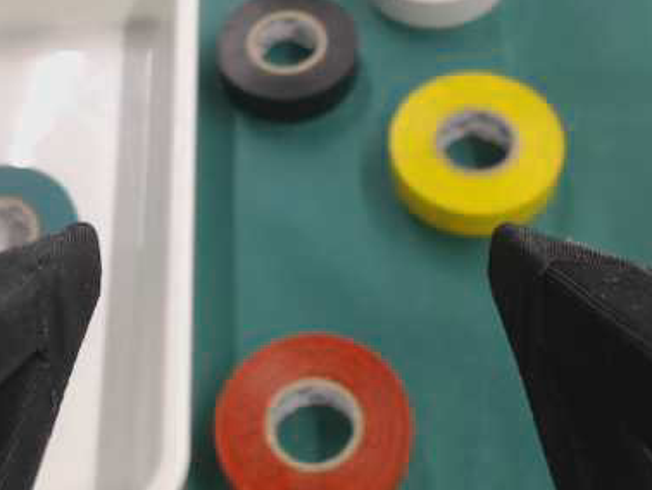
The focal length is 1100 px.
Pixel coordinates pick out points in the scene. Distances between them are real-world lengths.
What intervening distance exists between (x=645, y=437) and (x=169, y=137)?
376 mm

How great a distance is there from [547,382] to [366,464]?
27.4 centimetres

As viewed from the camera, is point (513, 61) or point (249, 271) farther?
point (513, 61)

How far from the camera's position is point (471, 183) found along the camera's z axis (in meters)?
0.472

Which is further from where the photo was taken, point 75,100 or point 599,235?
point 75,100

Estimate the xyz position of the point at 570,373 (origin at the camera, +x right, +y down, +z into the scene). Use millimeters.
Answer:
(30, 16, 137)

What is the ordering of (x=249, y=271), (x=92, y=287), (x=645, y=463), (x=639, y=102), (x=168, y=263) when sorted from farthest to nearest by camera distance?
(x=639, y=102) > (x=249, y=271) > (x=168, y=263) > (x=92, y=287) > (x=645, y=463)

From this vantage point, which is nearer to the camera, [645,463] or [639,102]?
[645,463]

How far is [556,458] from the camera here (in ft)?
0.464

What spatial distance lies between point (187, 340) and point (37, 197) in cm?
11.0

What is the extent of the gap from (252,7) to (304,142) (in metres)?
0.075

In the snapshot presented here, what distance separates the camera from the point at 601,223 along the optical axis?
48.2 centimetres

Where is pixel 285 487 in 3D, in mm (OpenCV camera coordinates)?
(-15, 89, 407)

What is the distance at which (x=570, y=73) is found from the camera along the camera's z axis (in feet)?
1.720

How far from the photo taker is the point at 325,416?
438mm

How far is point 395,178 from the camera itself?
48.2cm

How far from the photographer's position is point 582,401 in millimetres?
138

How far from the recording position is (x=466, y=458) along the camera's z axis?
0.430 m

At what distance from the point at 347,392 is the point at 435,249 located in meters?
0.085

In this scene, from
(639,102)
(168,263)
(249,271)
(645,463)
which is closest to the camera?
(645,463)

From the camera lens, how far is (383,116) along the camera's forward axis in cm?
51.5

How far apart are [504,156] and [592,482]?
377 mm

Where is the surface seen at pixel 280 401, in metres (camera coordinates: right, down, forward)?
(-0.017, 0.060, 0.427)
